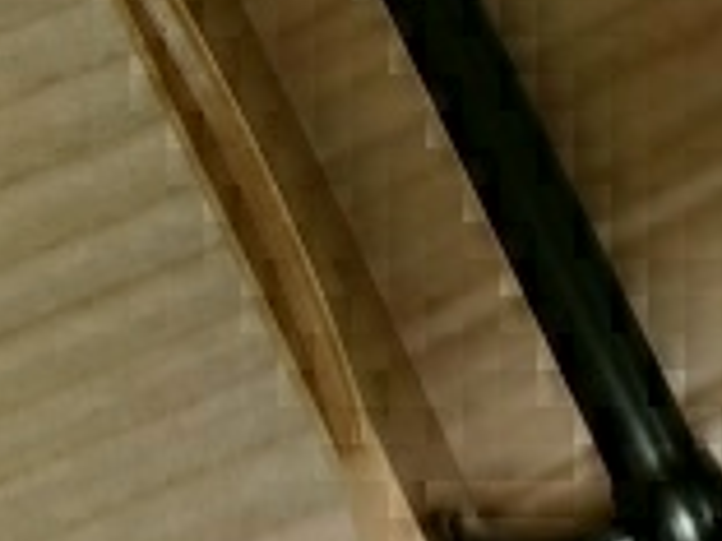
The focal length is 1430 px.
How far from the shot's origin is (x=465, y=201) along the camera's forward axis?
0.398 meters

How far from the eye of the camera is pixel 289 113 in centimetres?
40.4

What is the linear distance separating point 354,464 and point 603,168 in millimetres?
131

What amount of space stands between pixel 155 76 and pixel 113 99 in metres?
0.098

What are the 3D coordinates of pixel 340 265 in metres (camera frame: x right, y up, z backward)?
(-0.005, 0.001, -0.361)

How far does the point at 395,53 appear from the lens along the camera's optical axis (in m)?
0.406

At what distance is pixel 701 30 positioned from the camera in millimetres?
389

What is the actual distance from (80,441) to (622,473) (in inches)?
6.44

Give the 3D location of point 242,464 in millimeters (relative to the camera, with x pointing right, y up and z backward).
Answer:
(-32, -54, -403)

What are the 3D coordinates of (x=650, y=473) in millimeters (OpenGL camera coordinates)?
(64, -46, -315)

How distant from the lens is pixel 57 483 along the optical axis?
0.412m

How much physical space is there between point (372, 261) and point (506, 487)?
73 mm

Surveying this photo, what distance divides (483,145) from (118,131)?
0.125m

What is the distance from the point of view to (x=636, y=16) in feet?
1.290

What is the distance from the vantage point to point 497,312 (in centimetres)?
39.3

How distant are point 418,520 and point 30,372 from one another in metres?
0.154

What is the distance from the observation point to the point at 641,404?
0.320 metres

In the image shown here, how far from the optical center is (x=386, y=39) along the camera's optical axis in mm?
407
